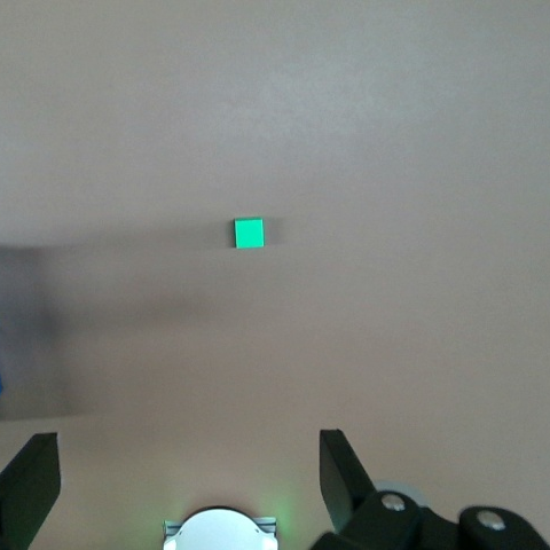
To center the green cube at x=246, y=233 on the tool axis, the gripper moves 0.050 meters right and 0.068 meters up.
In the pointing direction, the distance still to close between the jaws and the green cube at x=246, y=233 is 0.423 meters.
